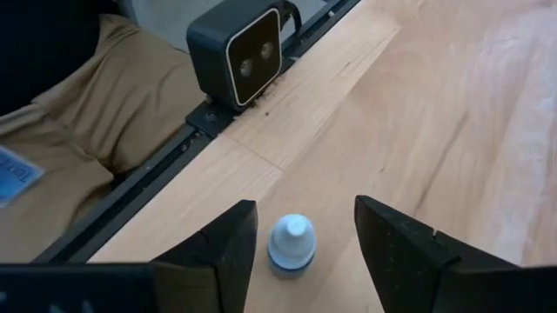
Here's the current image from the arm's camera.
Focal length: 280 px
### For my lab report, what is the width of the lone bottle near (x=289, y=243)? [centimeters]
2.2

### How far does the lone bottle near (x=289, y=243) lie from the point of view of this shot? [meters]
0.116

